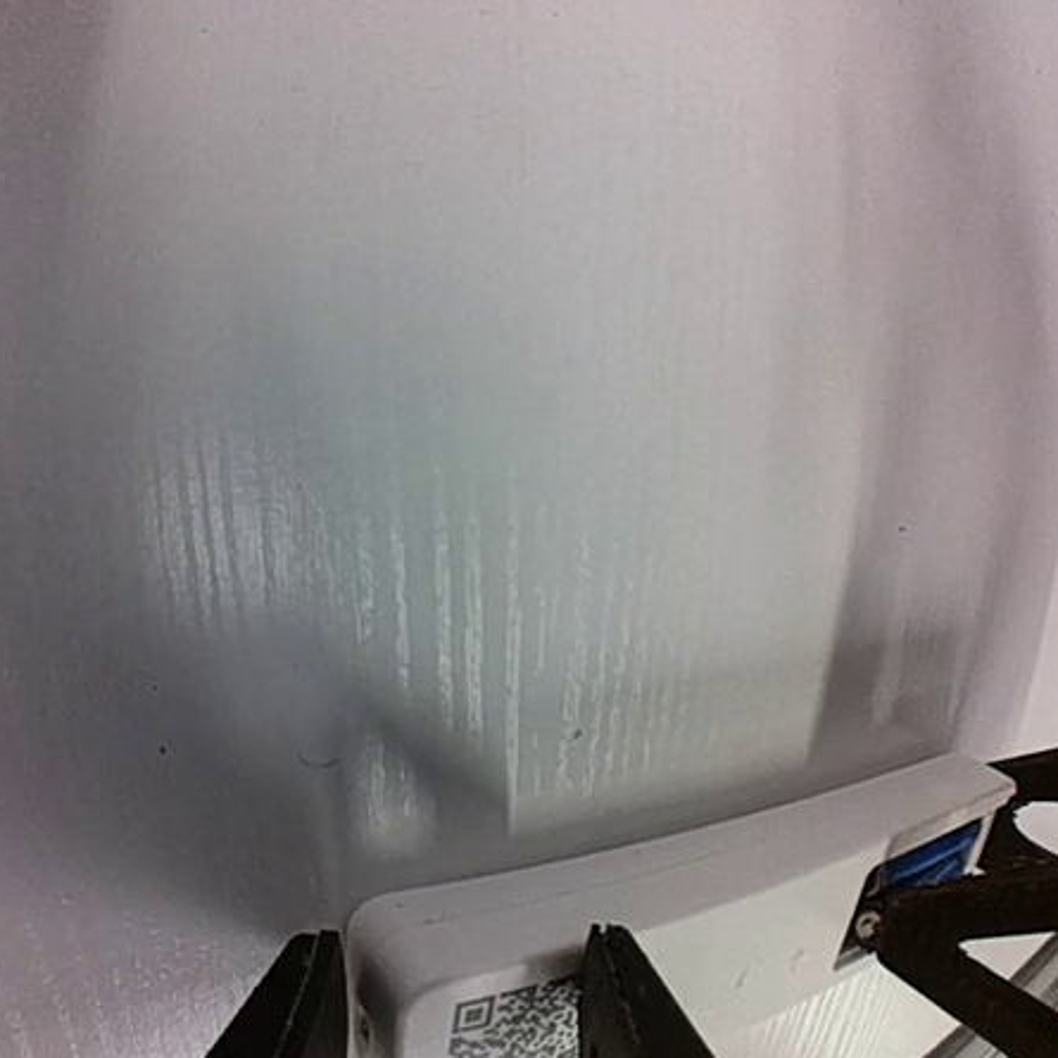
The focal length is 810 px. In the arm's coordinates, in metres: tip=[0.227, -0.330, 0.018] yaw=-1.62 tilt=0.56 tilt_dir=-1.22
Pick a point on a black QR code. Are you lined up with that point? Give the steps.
Black QR code: pixel (514, 1042)
Where the gripper would land: (455, 972)
Error right in the image ≈ 0.006 m
Error up in the image ≈ -0.012 m
Image right, in the arm's axes = (cos(yaw), sin(yaw)) = (cos(-1.62), sin(-1.62)) = (-0.049, -0.999)
Image up, in the arm's axes = (-sin(yaw), cos(yaw)) = (0.999, -0.049)
Move = error right × image right + error up × image up = 0.006 × (-0.049, -0.999) + (-0.012) × (0.999, -0.049) = (-0.012, -0.005) m
Goal = tip + move = (0.227, -0.330) + (-0.012, -0.005) = (0.215, -0.335) m
Distance to move = √((-0.012)² + (-0.005)²) = 0.013 m
Lined up (within 0.02 m)? 0.013 < 0.02, so yes
